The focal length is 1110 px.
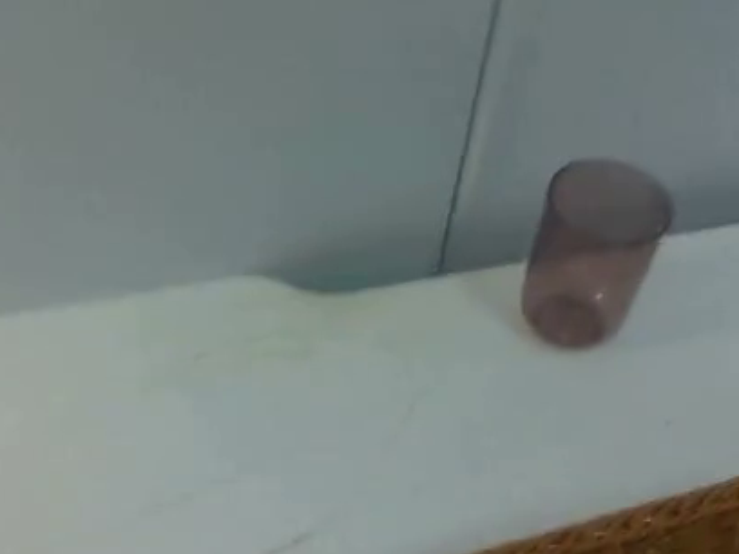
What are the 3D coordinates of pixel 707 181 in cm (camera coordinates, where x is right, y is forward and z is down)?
(24.1, 80.9, -6.7)

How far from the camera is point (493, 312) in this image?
712 mm

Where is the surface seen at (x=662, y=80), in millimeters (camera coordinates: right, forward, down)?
(185, 722, -124)

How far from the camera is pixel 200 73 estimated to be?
609 millimetres

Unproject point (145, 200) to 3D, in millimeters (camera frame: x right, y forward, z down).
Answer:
(-132, 658, -45)

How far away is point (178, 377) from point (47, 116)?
0.162 m

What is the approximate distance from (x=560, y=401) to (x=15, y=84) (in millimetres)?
354

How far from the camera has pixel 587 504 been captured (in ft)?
2.003

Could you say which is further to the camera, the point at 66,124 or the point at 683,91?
the point at 683,91

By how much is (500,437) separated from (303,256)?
183 mm

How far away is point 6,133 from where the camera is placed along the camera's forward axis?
1.966ft

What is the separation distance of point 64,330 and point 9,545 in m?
0.150

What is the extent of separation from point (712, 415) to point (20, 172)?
1.395 ft

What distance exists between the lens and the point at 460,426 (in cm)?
64.0

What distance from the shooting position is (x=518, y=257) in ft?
2.626

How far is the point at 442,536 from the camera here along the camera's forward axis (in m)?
0.584

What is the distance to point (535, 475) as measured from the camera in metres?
0.621

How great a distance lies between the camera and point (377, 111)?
2.173 feet

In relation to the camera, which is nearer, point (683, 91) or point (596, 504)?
point (596, 504)

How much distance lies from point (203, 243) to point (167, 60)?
13.5 centimetres
